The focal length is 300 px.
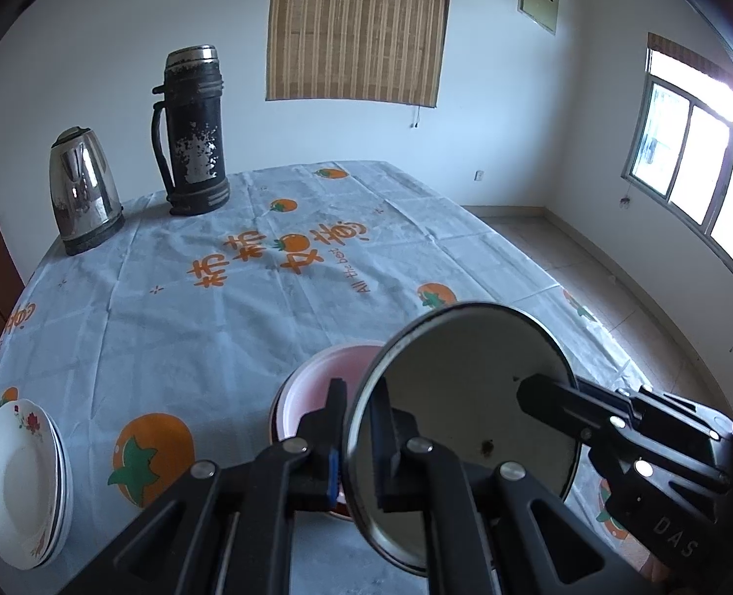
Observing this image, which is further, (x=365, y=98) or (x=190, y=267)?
(x=365, y=98)

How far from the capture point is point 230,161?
156.8 centimetres

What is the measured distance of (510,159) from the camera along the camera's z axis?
94.72 inches

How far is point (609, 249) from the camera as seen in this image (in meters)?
2.33

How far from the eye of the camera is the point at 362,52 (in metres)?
1.43

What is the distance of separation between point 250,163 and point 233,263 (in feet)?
5.14

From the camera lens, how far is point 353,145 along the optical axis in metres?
1.84

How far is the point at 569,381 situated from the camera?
10.8cm

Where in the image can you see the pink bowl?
[318,383]

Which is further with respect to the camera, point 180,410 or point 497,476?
point 180,410

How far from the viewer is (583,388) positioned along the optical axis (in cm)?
10.6

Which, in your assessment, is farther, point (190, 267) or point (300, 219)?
point (300, 219)

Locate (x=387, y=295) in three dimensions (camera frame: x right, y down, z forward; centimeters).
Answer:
(2.6, -0.3, 37.0)

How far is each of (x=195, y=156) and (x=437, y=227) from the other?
465 mm

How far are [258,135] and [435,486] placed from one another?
1.93m

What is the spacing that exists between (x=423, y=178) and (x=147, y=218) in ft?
6.87

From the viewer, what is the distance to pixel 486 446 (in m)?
0.13

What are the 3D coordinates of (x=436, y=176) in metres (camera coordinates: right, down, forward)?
(0.570, -0.980, 2.246)
